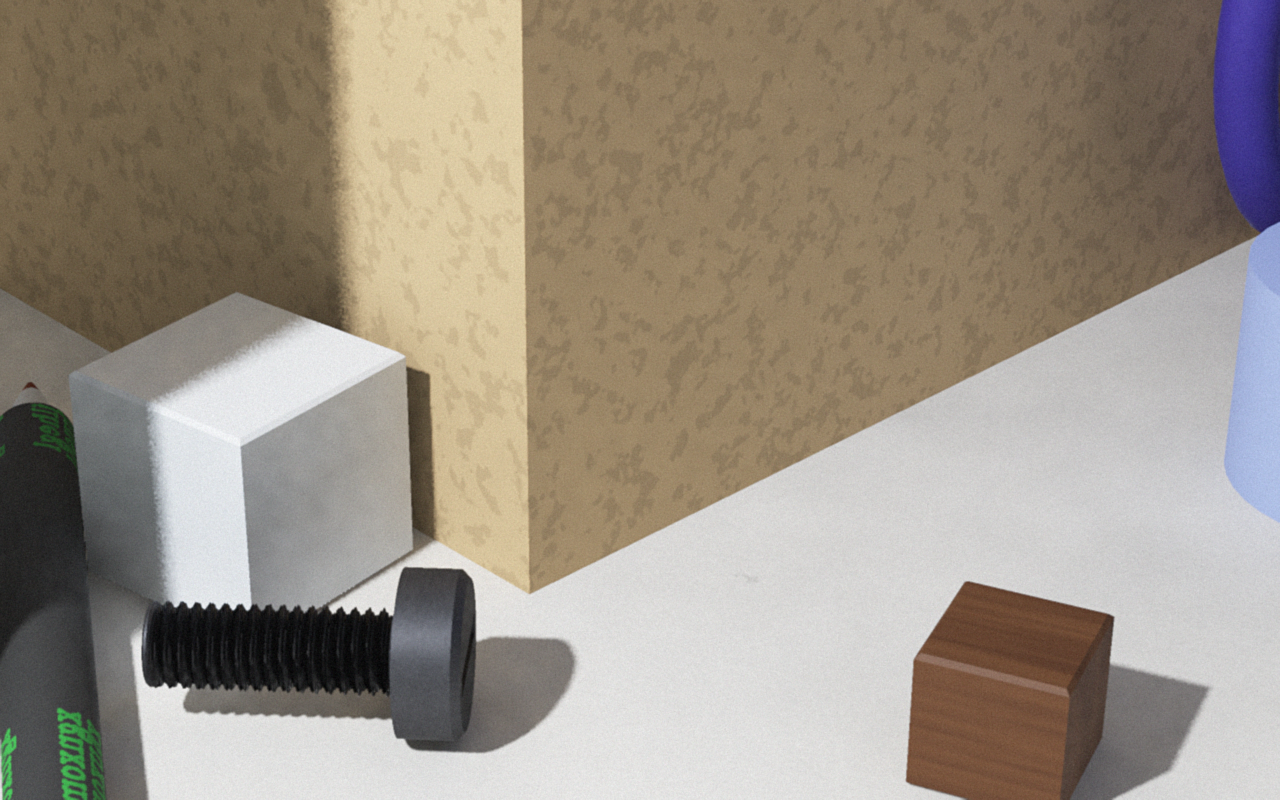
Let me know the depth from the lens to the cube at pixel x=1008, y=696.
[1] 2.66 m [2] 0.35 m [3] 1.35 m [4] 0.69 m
2

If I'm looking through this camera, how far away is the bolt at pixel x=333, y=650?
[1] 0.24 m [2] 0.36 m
2

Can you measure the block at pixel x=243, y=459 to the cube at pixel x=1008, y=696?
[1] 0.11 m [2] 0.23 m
1

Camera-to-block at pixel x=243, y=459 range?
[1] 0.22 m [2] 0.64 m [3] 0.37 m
3

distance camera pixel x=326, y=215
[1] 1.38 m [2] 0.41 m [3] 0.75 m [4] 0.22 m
2

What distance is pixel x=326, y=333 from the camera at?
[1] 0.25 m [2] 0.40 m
2

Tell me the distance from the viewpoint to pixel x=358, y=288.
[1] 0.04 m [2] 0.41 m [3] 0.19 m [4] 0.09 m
2

